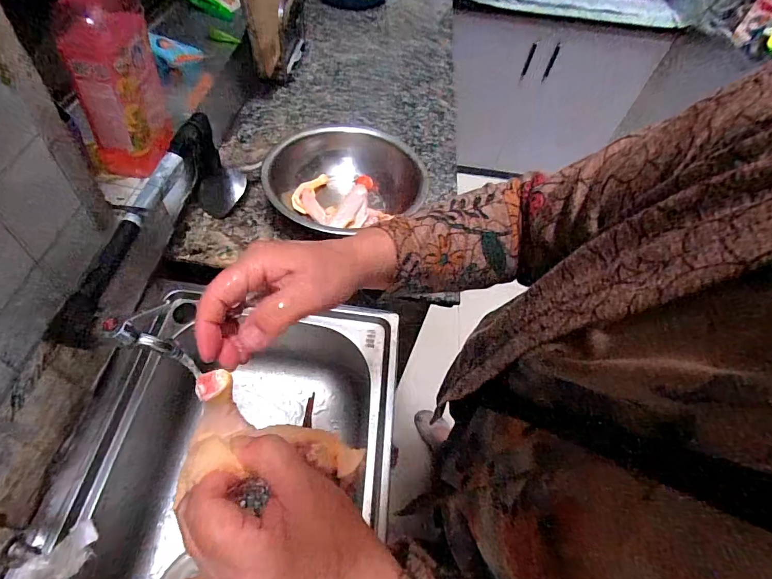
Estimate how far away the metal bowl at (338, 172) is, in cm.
74.1
